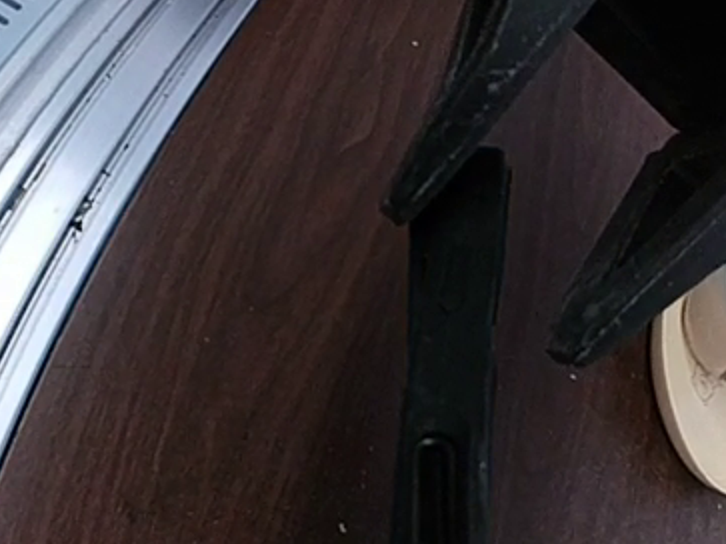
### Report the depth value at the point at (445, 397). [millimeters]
87 millimeters.

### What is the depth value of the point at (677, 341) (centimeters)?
48.7 centimeters.

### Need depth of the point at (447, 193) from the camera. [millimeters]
121 millimeters.

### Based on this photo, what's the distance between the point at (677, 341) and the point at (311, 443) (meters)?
0.321 meters.

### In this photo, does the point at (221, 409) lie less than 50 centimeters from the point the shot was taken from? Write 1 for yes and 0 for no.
1

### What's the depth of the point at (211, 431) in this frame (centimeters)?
29.1 centimeters.

